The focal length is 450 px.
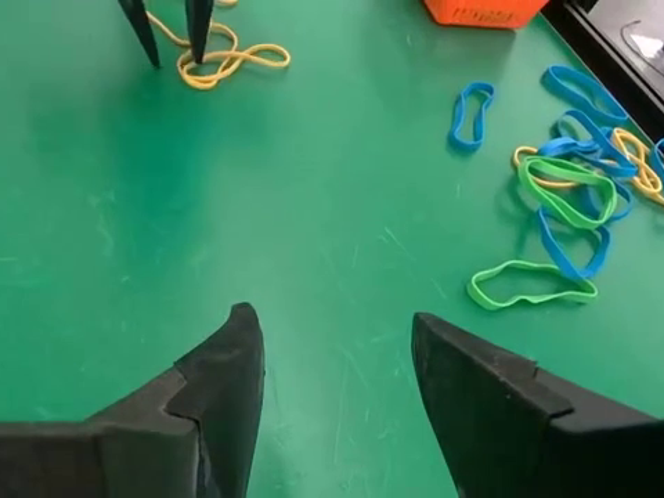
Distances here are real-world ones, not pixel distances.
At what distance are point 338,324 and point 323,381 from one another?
0.029 metres

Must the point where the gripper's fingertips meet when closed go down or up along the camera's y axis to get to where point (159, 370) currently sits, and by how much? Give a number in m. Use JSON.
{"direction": "down", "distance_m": 0.031}

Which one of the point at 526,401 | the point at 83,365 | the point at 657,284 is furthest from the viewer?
the point at 657,284

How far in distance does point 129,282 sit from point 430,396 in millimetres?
153

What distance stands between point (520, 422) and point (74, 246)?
20.0 centimetres

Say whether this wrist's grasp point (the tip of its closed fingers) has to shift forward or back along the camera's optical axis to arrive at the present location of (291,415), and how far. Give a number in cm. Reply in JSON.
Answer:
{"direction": "forward", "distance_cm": 7.7}

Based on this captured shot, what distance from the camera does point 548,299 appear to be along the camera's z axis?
0.829ft

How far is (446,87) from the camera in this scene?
34.7 centimetres

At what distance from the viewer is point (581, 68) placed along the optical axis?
1.361 feet

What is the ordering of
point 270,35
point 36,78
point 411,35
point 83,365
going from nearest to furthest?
point 83,365
point 36,78
point 270,35
point 411,35

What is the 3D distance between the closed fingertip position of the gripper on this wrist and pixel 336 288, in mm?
116

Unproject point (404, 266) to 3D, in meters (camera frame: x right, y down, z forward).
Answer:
(0.038, 0.009, 0.245)

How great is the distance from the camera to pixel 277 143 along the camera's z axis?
27.0 cm

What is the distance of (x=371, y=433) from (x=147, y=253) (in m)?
0.130

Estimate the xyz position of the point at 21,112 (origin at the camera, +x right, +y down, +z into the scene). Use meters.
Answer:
(-0.169, -0.074, 0.232)

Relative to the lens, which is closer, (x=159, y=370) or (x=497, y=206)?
(x=159, y=370)

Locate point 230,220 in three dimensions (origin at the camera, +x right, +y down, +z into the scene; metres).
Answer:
(-0.053, -0.015, 0.231)

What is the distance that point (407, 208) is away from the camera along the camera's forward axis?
0.880 ft

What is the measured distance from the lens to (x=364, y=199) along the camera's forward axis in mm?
263

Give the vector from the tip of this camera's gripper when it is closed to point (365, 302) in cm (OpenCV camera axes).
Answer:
(1.3, 0.8, 11.6)

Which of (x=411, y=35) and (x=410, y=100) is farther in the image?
(x=411, y=35)

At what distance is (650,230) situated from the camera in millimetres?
315

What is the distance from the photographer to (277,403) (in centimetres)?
18.7

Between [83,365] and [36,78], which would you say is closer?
[83,365]

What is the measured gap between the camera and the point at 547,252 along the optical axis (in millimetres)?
278

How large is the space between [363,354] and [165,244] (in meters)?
0.108

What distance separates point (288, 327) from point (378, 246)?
7.1 cm
